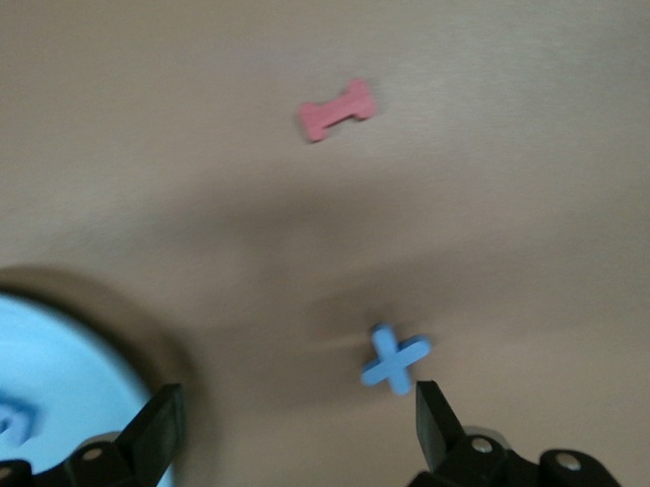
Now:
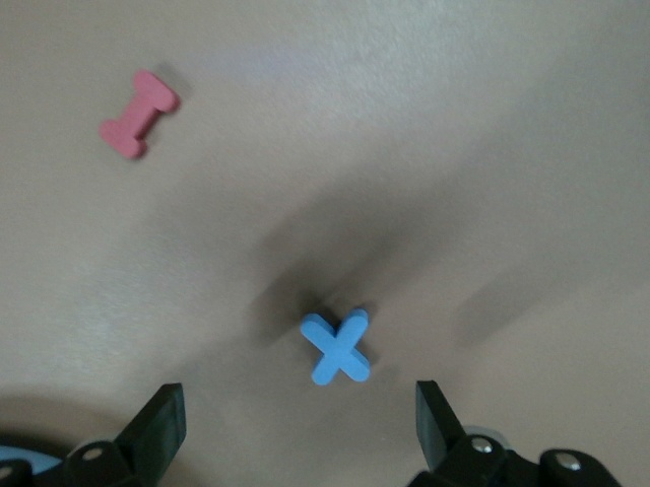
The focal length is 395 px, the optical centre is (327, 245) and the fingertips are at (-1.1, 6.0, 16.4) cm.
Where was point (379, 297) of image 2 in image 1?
[445, 334]
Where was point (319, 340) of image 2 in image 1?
[383, 349]
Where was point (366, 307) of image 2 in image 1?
[432, 337]
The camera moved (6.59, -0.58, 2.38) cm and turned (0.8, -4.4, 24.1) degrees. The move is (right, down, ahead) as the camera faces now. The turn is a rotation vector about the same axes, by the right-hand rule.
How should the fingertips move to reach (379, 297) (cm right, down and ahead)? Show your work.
Same point in image 1: (445, 334)
Lens distortion: small
Without the rotation = (445, 334) rotated by (-0.8, 4.4, -24.1) degrees = (507, 278)
Parallax in x = 507 - 379 = 128 px
Pixels from centre = 507 - 327 = 180 px
Depth = (focal length · move right - pixels from centre · move ahead) / parallax = (395 · 6.59 - 180 · 2.38) / 128 = (2603.05 - 428.4) / 128 = 2174.65 / 128 = 17.0 cm
Right of the camera = (x - centre x) · depth / focal length = (379 - 327) · 17.0 / 395 = 2.2 cm
Down from the camera = (y - centre y) · depth / focal length = (297 - 245) · 17.0 / 395 = 2.2 cm
From the fingertips = (right, down, depth) - fingertips = (2.2, 2.2, 17.0) - (-1.1, 6.0, 16.4) = (3.3, -3.8, 0.6) cm
Between the fingers? no
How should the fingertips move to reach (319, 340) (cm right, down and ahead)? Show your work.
Same point in image 1: (383, 349)
Lens distortion: small
Without the rotation = (383, 349) rotated by (-0.8, 4.4, -24.1) degrees = (454, 318)
Parallax in x = 454 - 319 = 135 px
Pixels from centre = 454 - 327 = 127 px
Depth = (focal length · move right - pixels from centre · move ahead) / parallax = (395 · 6.59 - 127 · 2.38) / 135 = (2603.05 - 302.26) / 135 = 2300.79 / 135 = 17.0 cm
Right of the camera = (x - centre x) · depth / focal length = (319 - 327) · 17.0 / 395 = -0.3 cm
Down from the camera = (y - centre y) · depth / focal length = (340 - 245) · 17.0 / 395 = 4.1 cm
From the fingertips = (right, down, depth) - fingertips = (-0.3, 4.1, 17.0) - (-1.1, 6.0, 16.4) = (0.8, -1.9, 0.6) cm
Between the fingers? maybe
